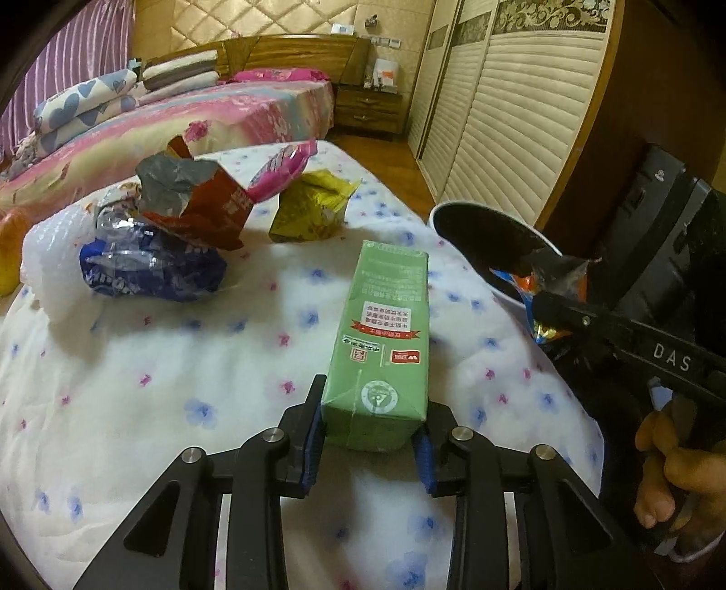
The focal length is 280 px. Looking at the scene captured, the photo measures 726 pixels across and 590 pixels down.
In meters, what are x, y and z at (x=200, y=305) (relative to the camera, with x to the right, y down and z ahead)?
(-0.104, -0.004, 0.151)

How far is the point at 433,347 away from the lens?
160 mm

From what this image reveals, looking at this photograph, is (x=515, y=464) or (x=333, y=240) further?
(x=333, y=240)

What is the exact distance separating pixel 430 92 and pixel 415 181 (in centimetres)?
78.4

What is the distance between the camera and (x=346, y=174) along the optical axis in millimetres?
295

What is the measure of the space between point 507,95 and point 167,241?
3.369 ft

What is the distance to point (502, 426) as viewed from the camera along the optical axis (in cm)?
13.2

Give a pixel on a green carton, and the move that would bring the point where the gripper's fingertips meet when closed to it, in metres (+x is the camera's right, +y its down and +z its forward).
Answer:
[386, 345], offset (0.007, -0.023, -0.035)

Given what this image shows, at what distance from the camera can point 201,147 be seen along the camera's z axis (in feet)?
1.524

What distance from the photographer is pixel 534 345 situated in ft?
0.580

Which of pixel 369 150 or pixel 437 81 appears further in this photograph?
pixel 369 150

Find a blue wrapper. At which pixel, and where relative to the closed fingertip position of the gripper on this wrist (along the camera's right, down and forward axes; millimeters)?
(150, 267), offset (-132, -61, 1)

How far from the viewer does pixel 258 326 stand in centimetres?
15.0

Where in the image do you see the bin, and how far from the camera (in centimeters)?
(481, 227), 36.8 centimeters

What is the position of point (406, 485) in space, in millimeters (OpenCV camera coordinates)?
(17, 78, 107)

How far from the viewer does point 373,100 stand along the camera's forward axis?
5.806 feet

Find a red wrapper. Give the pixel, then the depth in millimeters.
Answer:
(209, 208), 139 millimeters

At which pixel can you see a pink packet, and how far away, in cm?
[282,168], 16.3 cm

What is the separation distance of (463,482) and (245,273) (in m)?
0.171

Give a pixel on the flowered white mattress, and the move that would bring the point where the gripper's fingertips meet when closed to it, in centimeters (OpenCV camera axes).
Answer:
(182, 386), offset (-9.5, 0.4, -1.3)

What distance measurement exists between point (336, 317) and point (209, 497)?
0.397ft

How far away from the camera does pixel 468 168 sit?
973mm
